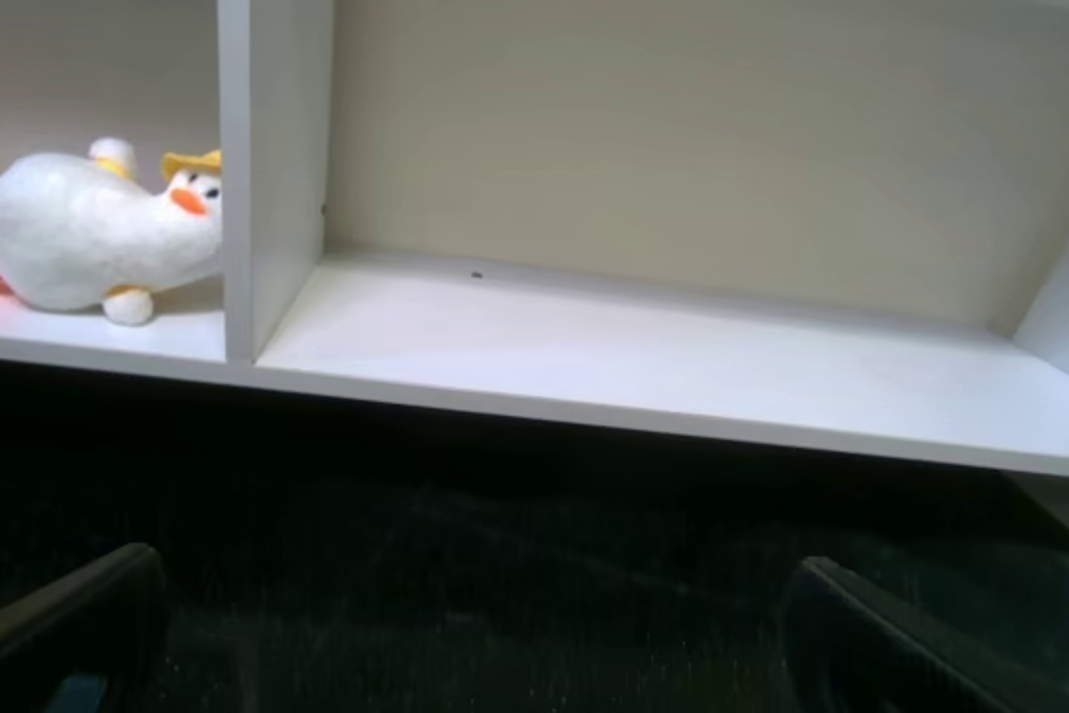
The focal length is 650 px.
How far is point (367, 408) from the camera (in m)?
0.442
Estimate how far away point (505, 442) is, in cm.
42.8
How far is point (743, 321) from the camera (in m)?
0.434
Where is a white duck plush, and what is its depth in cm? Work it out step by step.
Pixel: (94, 240)
Endpoints: (39, 308), (56, 155)
Span in the image = sqrt((56 - 39)^2 + (308 - 155)^2) = 154 px
Actual span: about 7.3 cm
Depth = focal length * actual span / span in the image = 650 * 7.3 / 154 = 30.8 cm
